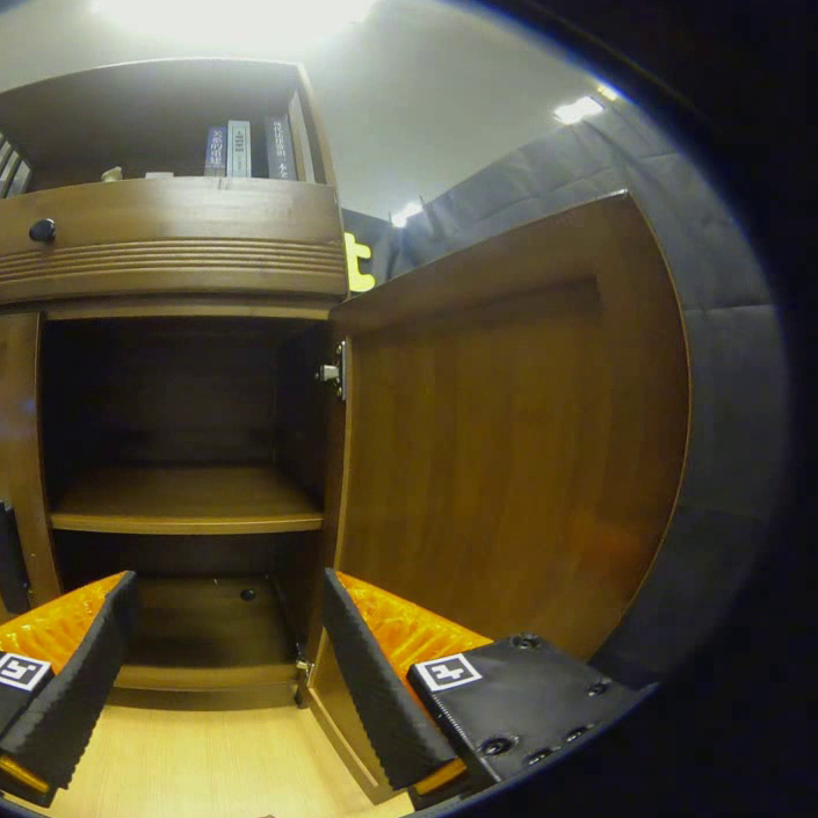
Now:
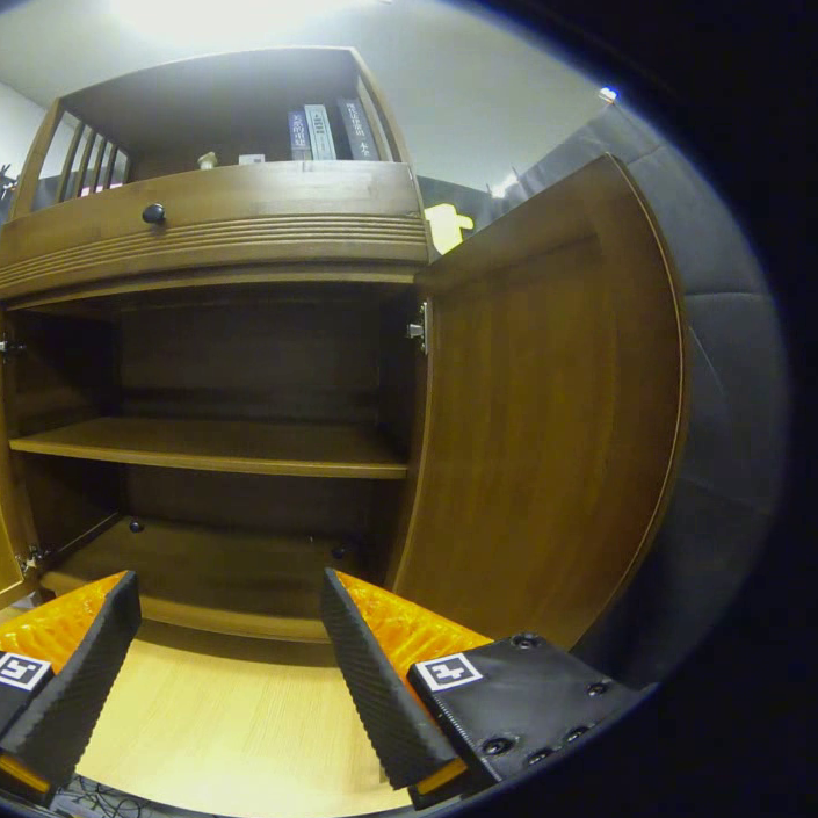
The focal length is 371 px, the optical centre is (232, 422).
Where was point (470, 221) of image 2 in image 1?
[368, 250]
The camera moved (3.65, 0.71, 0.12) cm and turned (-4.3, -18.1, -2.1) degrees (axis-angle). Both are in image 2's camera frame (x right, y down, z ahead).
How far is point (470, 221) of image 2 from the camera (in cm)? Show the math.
Match in image 1: (368, 250)
Lens distortion: too large to triangulate
Estimated depth ≈ 82.3 cm
